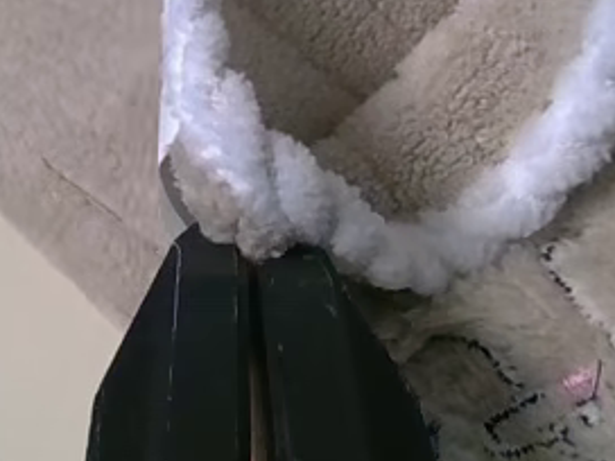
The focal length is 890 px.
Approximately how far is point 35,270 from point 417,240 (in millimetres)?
116

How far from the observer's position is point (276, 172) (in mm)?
121

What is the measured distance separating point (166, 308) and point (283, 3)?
0.09 meters

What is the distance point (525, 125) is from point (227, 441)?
90 millimetres

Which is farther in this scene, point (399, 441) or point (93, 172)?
point (93, 172)

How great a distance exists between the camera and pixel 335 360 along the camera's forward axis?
97 millimetres

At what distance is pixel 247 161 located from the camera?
0.12 meters

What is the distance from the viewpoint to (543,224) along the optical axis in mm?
155

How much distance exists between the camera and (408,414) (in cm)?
9.4

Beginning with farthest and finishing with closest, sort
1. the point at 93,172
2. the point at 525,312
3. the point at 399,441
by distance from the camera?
the point at 93,172
the point at 525,312
the point at 399,441

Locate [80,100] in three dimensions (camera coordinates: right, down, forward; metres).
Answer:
(-0.060, -0.035, 0.230)

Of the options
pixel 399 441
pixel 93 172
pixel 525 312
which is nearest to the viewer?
pixel 399 441

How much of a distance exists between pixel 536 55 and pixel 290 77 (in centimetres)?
4.7

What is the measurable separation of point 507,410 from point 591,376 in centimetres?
1.3

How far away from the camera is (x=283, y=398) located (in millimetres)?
92

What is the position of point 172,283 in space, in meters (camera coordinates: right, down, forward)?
(-0.017, 0.007, 0.111)

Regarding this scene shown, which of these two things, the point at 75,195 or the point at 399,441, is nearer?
the point at 399,441

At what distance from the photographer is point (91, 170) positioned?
21.9 cm

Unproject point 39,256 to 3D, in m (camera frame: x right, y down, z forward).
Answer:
(-0.069, 0.007, 0.225)

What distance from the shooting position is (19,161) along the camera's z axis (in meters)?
0.23

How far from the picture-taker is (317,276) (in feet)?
0.37

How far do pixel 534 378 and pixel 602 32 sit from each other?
5.4 cm
